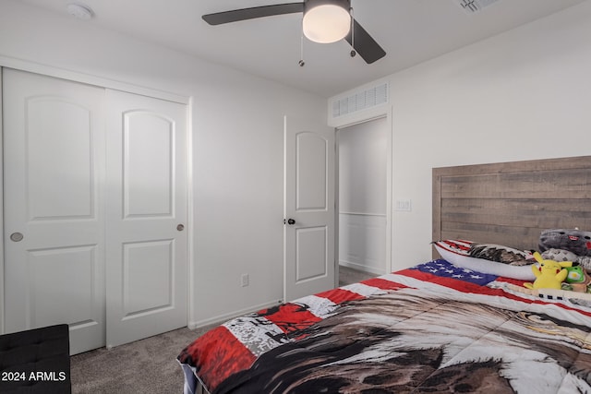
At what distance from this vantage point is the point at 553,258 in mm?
1606

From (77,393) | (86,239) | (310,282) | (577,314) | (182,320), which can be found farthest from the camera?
(310,282)

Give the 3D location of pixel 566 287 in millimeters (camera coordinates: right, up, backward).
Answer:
(1357, -453, -1453)

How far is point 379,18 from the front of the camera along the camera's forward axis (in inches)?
79.4

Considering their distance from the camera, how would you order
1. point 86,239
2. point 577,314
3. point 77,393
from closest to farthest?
1. point 577,314
2. point 77,393
3. point 86,239

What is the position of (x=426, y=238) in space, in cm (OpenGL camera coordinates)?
(120, -38, -266)

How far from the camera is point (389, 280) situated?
1698mm

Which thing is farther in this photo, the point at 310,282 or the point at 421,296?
the point at 310,282

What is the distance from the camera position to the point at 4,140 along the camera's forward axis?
6.16ft

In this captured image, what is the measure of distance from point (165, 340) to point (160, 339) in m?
0.07

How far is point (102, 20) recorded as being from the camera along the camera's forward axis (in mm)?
2086

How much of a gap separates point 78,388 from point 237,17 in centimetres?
235

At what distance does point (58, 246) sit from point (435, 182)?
302 centimetres

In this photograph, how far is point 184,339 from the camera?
7.88 ft

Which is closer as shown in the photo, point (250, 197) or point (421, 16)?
point (421, 16)

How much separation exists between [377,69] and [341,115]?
2.45 ft

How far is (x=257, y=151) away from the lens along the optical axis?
302 centimetres

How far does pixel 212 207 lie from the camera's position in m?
2.72

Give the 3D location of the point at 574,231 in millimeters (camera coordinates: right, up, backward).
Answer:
(1649, -202, -1714)

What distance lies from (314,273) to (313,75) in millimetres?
2161

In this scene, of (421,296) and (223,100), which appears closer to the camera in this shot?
(421,296)

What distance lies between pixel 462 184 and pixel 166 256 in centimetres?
258

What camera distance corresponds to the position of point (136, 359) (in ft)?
6.86
